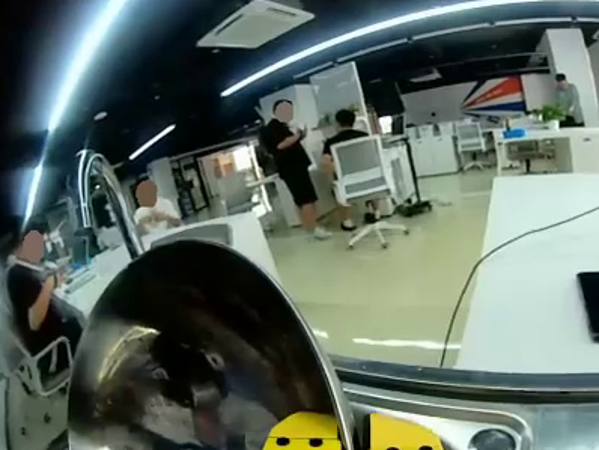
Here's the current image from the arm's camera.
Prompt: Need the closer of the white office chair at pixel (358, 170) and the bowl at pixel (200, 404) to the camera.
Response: the bowl

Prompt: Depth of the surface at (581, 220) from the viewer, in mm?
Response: 503 mm

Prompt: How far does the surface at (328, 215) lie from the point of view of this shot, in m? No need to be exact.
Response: 3.73 m

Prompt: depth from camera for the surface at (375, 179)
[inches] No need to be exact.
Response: 107 in

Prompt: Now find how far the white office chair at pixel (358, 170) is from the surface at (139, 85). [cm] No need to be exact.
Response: 303 cm

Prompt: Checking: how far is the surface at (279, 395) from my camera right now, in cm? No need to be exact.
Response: 15 cm

